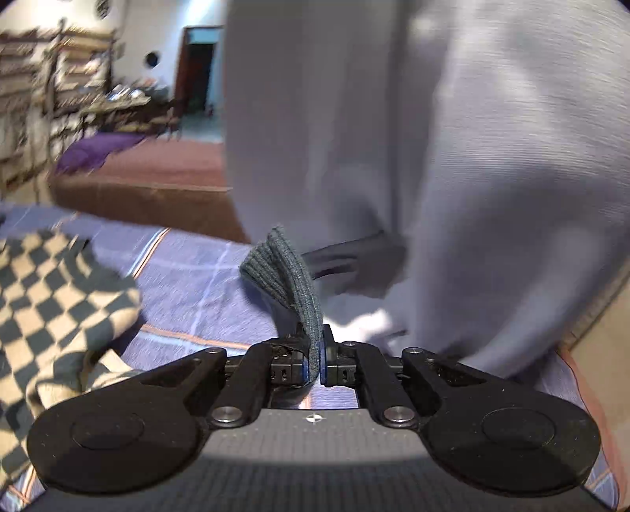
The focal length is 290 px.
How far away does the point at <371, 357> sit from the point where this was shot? The depth is 8.9 centimeters.
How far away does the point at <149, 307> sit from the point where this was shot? The depth is 40.3 centimeters.
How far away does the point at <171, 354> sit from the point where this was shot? The depth is 34.9 centimeters.
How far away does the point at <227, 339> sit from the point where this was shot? The depth is 39.5 centimeters.
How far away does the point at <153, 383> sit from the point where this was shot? The depth is 6.5 centimeters.
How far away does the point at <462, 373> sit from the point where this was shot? The depth is 7.3 centimeters.
